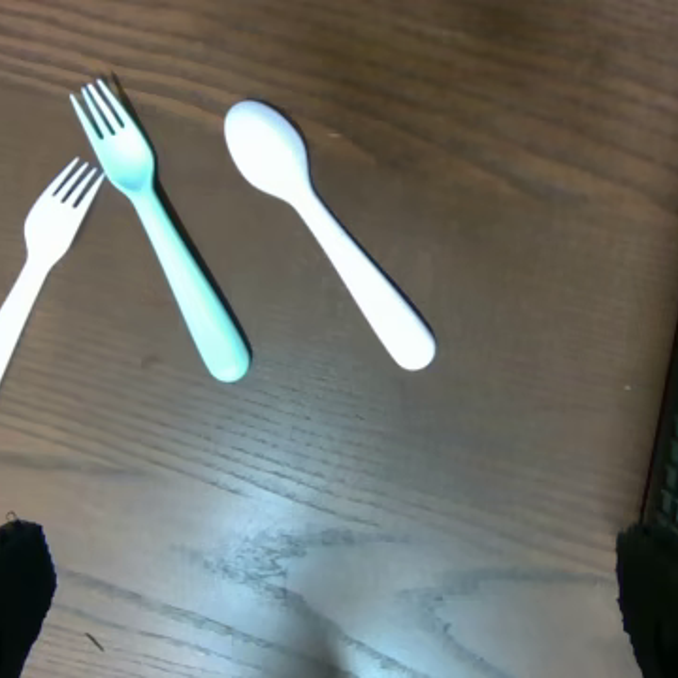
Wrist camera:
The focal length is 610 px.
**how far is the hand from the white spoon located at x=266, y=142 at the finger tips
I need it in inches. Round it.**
10 inches away.

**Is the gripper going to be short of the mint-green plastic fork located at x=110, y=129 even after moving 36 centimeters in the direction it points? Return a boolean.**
False

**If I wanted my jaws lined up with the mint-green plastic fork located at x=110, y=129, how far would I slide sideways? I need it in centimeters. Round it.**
Roughly 11 centimeters to the left.

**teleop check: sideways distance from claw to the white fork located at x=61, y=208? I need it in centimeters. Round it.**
Around 13 centimeters to the left.

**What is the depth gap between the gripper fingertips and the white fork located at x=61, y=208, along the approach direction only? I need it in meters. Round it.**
0.24 meters from the fingertips.

